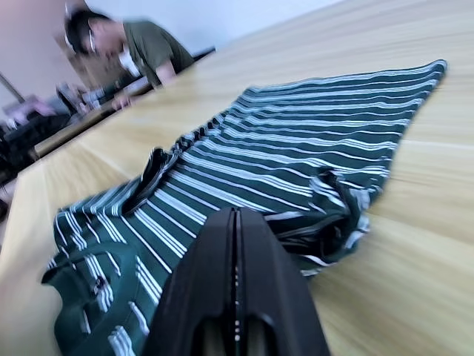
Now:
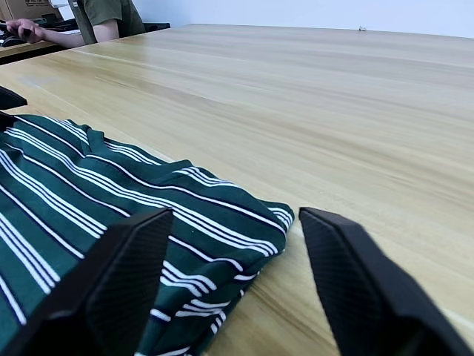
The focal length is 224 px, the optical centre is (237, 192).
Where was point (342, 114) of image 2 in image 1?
[394, 52]
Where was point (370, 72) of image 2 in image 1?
[417, 10]
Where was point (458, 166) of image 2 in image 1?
out of view
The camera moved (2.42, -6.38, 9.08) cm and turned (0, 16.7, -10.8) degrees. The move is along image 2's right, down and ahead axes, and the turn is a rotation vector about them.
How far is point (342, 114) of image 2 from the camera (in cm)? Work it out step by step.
In image 1: (394, 52)
Lens distortion: small
Corrected for the turn = (394, 52) rotated by (0, -16.7, 10.8) degrees = (330, 94)
Parallax in y = 94 − 114 = -20 px
Pixels from centre = 94 − 192 = -98 px
Depth = (focal length × move down − pixels from centre × move ahead) ÷ parallax = (224 × (-6.38) − (-98) × 9.08) ÷ (-20) = (-1429.12 − (-889.84)) ÷ (-20) = -539.28 ÷ (-20) = 27.0 cm
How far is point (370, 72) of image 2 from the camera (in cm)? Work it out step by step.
In image 1: (417, 10)
Lens distortion: too large to triangulate
Depth ≈ 37.7 cm
